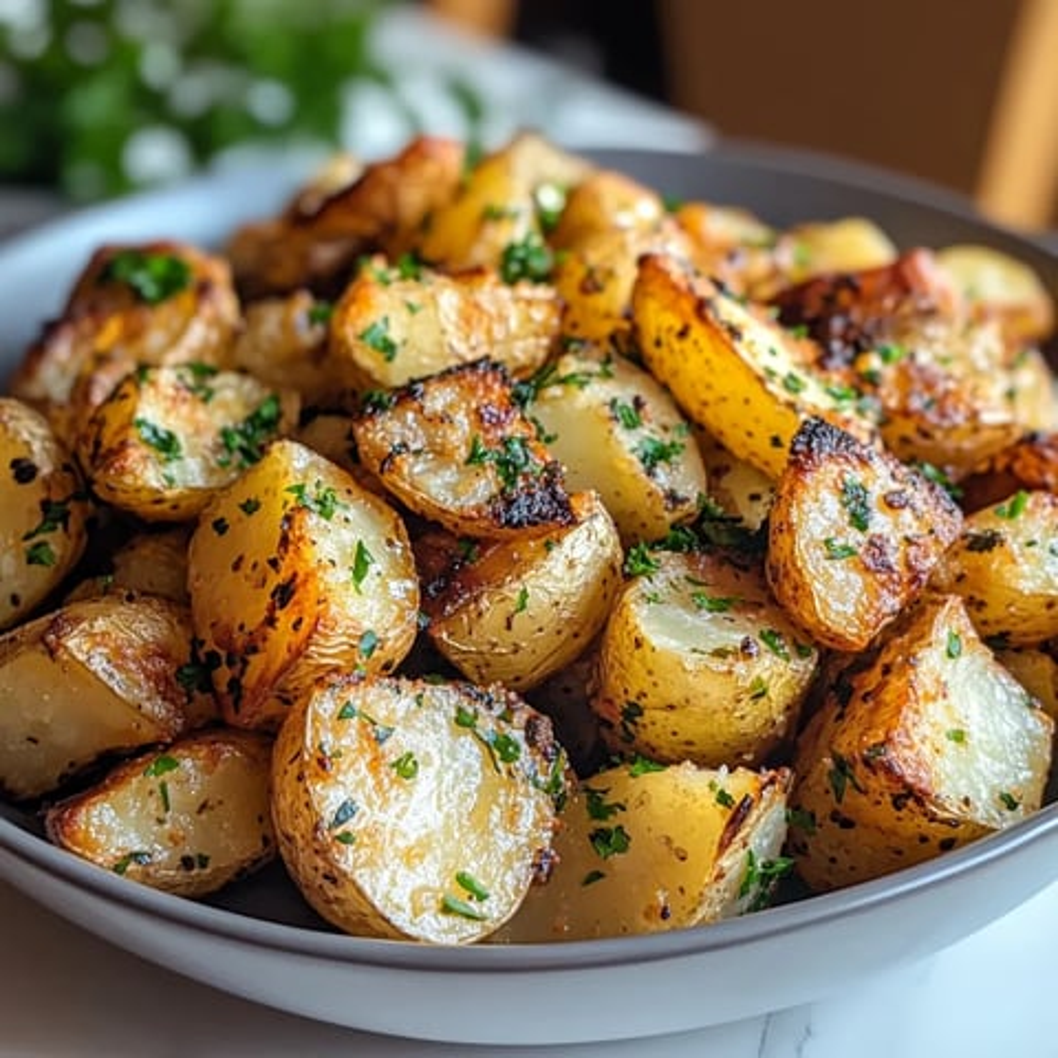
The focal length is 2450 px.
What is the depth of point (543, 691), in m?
0.364
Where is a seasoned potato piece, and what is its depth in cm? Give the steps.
Pixel: (657, 854)
Edges: (497, 935), (785, 803)
Size in pixels = √((785 - 497)² + (935 - 803)²) = 317 px
True size ≈ 4.3 cm
Depth = focal length × true size / size in pixels = 2450 × 4.3 / 317 = 33.2 cm
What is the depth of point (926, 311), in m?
0.414
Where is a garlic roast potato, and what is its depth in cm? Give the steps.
Pixel: (415, 805)
Edges: (274, 781), (552, 827)
Size in pixels = √((552 - 274)² + (827 - 781)²) = 282 px
True size ≈ 3.7 cm
Depth = focal length × true size / size in pixels = 2450 × 3.7 / 282 = 32.1 cm
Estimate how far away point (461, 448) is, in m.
0.357
